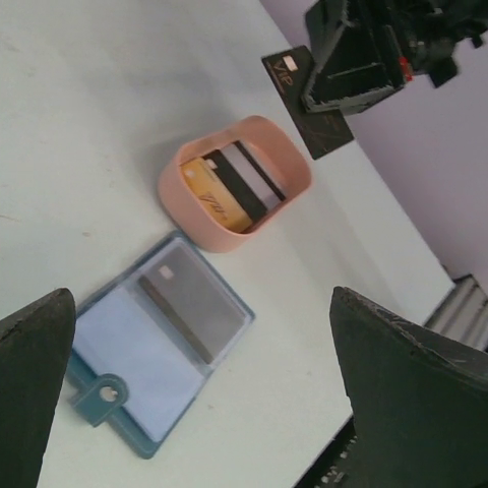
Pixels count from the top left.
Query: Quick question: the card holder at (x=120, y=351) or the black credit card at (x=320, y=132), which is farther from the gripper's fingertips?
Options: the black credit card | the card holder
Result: the black credit card
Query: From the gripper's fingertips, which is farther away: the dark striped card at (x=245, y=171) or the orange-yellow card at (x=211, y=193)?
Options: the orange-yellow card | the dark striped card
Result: the dark striped card
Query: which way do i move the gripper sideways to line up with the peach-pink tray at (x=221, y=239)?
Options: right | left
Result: right
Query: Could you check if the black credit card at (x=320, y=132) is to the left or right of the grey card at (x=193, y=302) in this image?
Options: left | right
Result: right
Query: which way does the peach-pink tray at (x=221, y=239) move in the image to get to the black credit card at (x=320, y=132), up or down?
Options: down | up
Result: up
